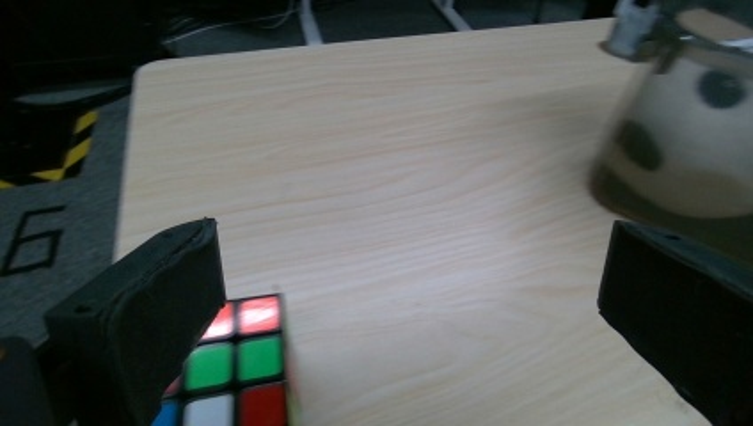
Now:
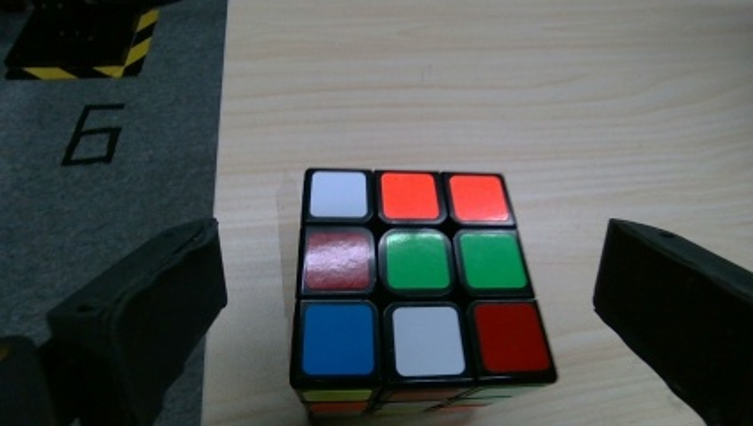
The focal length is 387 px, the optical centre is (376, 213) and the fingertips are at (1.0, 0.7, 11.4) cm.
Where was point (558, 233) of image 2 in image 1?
[376, 309]
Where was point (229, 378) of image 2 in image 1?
out of view
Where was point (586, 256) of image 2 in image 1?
[399, 324]
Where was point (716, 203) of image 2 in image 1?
[499, 264]
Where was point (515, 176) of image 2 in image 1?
[347, 268]
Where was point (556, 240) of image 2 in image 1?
[374, 315]
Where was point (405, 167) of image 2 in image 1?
[262, 274]
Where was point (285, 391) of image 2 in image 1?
out of view
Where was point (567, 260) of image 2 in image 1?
[382, 329]
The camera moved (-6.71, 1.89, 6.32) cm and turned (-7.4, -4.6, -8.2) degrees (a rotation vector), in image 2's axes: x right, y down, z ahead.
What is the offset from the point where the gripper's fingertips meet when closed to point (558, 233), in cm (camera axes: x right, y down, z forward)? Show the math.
Match in image 1: (376, 309)
Lens distortion: small
With the camera's turn undone = (376, 309) rotated by (7.4, 4.6, 8.2) degrees = (397, 259)
Disparity in x = 397 - 558 = -161 px
Pixels from centre = 397 - 376 = 21 px
Depth = (focal length · move right - pixels from centre · move ahead) / disparity = (387 · (-6.71) - 21 · 6.32) / (-161) = (-2596.77 - 132.72) / (-161) = -2729.49 / (-161) = 17.0 cm
Right of the camera = (x - centre x) · depth / focal length = (558 - 376) · 17.0 / 387 = 8.0 cm
Down from the camera = (y - centre y) · depth / focal length = (233 - 213) · 17.0 / 387 = 0.9 cm
From the fingertips = (right, down, depth) - fingertips = (8.0, 0.9, 17.0) - (1.0, 0.7, 11.4) = (7.0, 0.2, 5.6) cm
Between the fingers? no
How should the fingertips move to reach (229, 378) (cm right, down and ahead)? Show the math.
Match in image 1: out of view, so can't triangulate
Depth ≈ 12.6 cm
Right of the camera = (x - centre x) · depth / focal length = (229 - 376) · 12.6 / 387 = -4.8 cm
Down from the camera = (y - centre y) · depth / focal length = (378 - 213) · 12.6 / 387 = 5.4 cm
From the fingertips = (right, down, depth) - fingertips = (-4.8, 5.4, 12.6) - (1.0, 0.7, 11.4) = (-5.8, 4.7, 1.2) cm
Between the fingers? no
